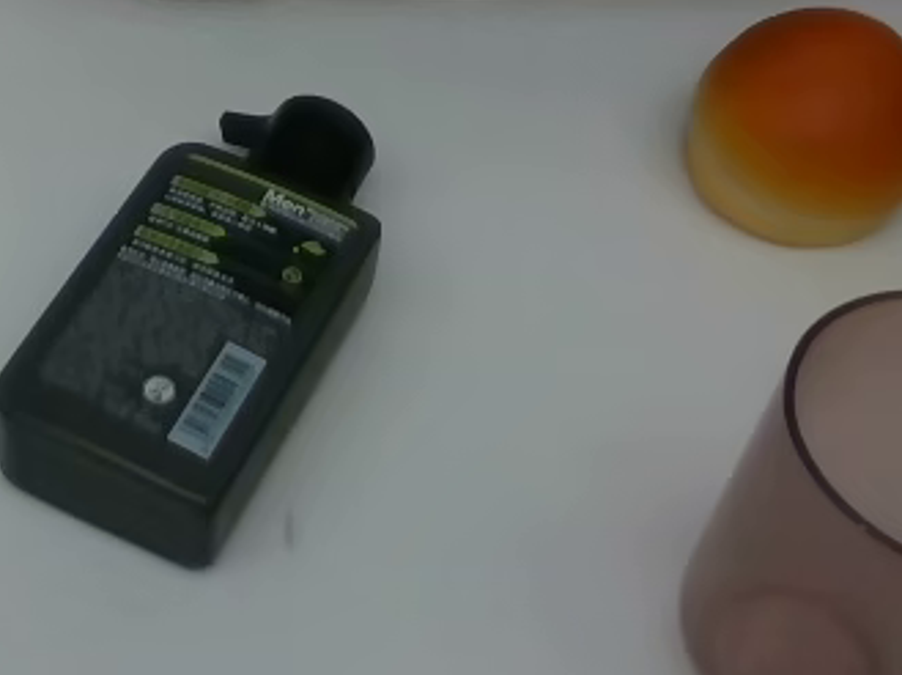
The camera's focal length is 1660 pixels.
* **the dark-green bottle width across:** 7 centimeters
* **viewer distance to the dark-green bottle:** 41 centimeters
